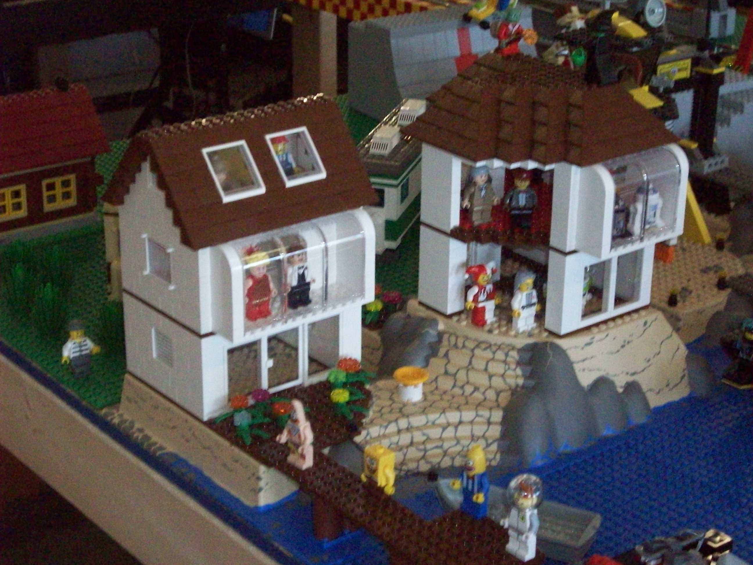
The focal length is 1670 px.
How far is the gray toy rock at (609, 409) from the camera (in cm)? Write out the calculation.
Edge pixels: (599, 376), (616, 434)
Physical size ≈ 4.1 cm
Size in pixels = sqrt((616 - 599)^2 + (434 - 376)^2) = 60 px
Distance from the camera = focal length * physical size / size in pixels = 1670 * 4.1 / 60 = 114.1 cm
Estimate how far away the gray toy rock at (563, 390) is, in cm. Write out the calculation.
Edge pixels: (542, 342), (579, 448)
Physical size ≈ 7.5 cm
Size in pixels = sqrt((579 - 542)^2 + (448 - 342)^2) = 112 px
Distance from the camera = focal length * physical size / size in pixels = 1670 * 7.5 / 112 = 111.8 cm
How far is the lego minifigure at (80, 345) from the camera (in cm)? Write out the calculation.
Edge pixels: (74, 319), (78, 377)
Physical size ≈ 4.2 cm
Size in pixels = sqrt((78 - 74)^2 + (377 - 319)^2) = 58 px
Distance from the camera = focal length * physical size / size in pixels = 1670 * 4.2 / 58 = 120.9 cm
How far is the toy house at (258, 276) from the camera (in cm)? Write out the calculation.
Edge pixels: (211, 117), (211, 419)
Physical size ≈ 20.0 cm
Size in pixels = 419 - 117 = 302 px
Distance from the camera = focal length * physical size / size in pixels = 1670 * 20.0 / 302 = 110.6 cm
